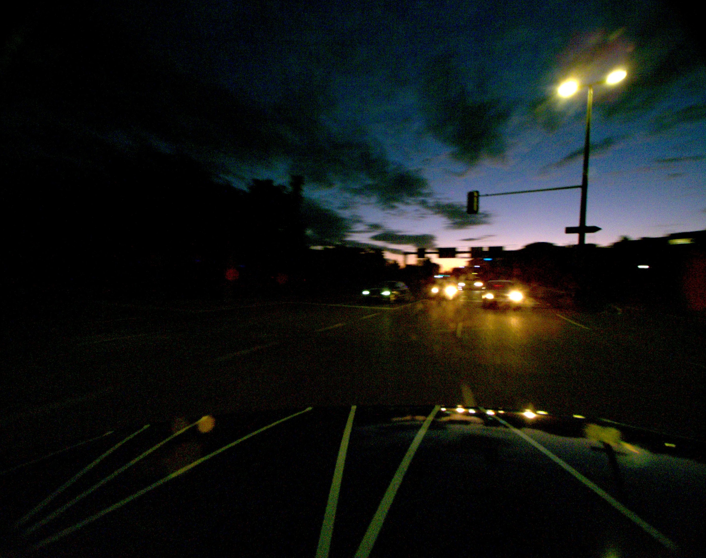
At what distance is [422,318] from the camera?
10.3 metres

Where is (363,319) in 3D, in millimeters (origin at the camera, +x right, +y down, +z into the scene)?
(378, 1560, 10293)

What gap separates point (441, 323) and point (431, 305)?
21.1ft

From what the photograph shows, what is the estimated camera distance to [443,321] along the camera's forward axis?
32.4ft

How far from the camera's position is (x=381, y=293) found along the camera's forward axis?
15.4 metres

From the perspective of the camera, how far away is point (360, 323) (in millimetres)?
9170

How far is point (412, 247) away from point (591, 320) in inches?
1831

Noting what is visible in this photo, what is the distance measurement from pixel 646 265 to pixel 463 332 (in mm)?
70404

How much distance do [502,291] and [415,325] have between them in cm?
705

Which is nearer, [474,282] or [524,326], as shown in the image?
[524,326]

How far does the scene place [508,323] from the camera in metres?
9.50

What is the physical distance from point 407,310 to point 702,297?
27.3 metres

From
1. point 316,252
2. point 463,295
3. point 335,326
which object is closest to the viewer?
point 335,326

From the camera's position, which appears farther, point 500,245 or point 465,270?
point 500,245

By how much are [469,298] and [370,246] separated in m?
29.0

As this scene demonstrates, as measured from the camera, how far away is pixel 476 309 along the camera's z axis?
1355 cm

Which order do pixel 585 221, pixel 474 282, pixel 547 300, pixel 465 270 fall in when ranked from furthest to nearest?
pixel 465 270 > pixel 474 282 > pixel 547 300 > pixel 585 221

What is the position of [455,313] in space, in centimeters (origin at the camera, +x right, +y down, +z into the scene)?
(494, 154, 1206)

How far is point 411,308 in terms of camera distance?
14.1 m

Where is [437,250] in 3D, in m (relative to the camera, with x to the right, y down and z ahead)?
(17.89, -6.75, 53.41)

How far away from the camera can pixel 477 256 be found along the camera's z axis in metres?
50.6

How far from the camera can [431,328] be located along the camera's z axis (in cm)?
839

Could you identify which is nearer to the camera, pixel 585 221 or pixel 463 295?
pixel 585 221
